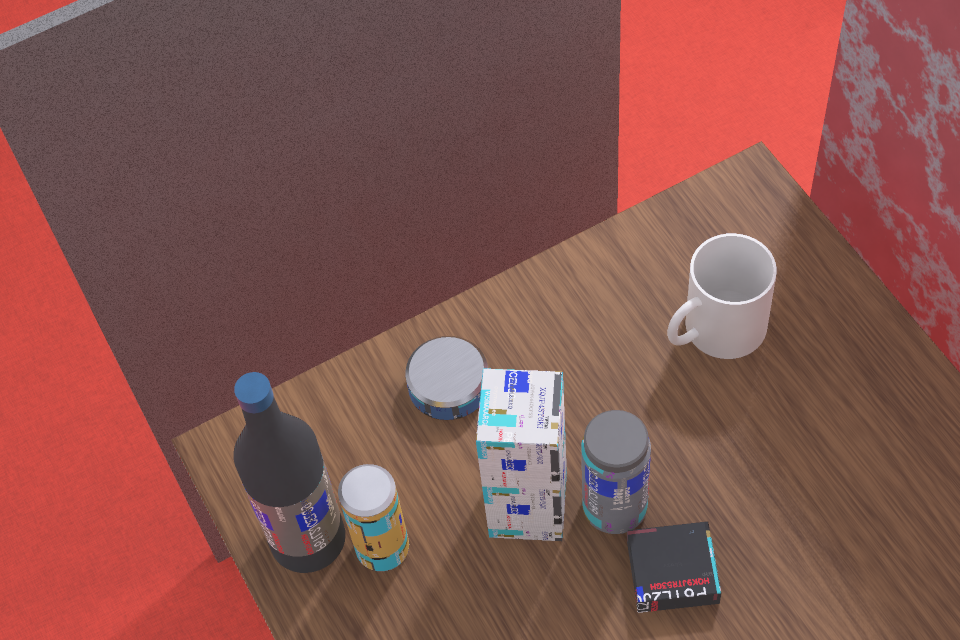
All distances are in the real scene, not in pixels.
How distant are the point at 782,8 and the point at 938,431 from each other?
1708 mm

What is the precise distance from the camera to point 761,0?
10.424 feet

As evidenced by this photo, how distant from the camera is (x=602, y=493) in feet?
4.943

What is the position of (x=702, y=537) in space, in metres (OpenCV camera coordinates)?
(0.213, 0.208, 1.545)

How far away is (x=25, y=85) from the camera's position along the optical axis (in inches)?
64.52

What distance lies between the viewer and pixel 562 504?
5.083 ft

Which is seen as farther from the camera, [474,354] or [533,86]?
[533,86]

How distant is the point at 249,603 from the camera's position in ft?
8.443

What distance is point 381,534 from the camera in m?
1.504

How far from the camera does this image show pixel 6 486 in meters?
2.712

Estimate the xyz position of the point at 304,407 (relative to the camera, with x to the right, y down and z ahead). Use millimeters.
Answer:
(-182, 91, 1680)

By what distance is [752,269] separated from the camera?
166.8cm

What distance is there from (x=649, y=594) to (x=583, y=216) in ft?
3.134

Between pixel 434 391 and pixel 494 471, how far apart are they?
19.7 cm

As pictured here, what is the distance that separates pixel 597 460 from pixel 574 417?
193 mm

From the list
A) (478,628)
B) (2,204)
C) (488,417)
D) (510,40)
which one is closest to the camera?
(488,417)

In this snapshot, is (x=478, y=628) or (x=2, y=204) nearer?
(x=478, y=628)
